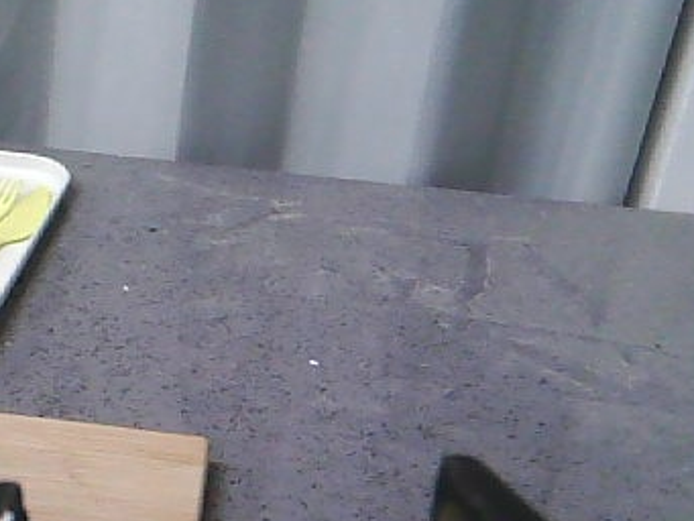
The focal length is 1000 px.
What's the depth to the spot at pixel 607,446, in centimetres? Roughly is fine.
approximately 48 centimetres

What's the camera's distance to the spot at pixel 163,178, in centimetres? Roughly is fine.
approximately 69 centimetres

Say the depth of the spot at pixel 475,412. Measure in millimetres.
approximately 491 millimetres

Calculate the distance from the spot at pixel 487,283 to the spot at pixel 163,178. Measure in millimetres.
approximately 234 millimetres

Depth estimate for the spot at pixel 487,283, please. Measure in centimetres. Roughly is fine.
approximately 61 centimetres

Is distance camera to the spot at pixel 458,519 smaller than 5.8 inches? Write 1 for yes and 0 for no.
1

